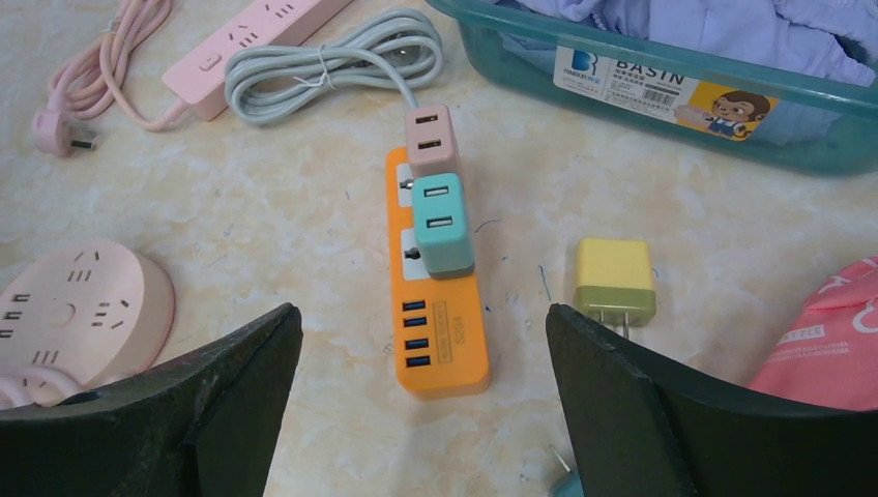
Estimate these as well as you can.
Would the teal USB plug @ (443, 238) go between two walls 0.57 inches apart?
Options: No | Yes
No
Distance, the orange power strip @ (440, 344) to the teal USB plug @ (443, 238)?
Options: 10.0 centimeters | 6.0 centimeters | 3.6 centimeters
6.0 centimeters
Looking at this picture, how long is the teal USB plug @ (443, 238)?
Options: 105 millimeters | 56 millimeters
56 millimeters
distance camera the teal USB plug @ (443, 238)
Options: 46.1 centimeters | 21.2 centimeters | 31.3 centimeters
21.2 centimeters
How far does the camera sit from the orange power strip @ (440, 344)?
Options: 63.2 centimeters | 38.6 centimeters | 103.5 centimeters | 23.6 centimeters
23.6 centimeters
